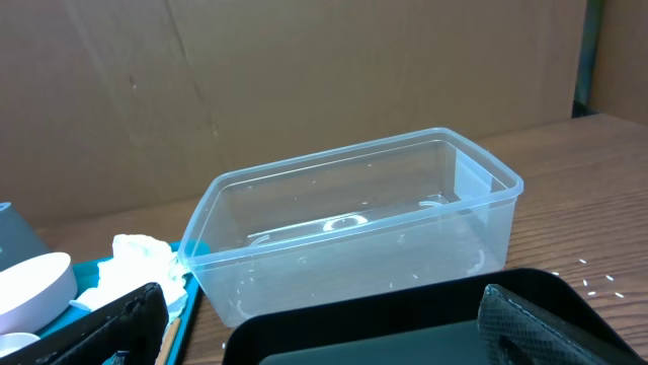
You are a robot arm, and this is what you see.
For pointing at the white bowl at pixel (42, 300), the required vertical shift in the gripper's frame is down.
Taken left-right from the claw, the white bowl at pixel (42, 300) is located 12 in left.
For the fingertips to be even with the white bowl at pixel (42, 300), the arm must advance 8 in.
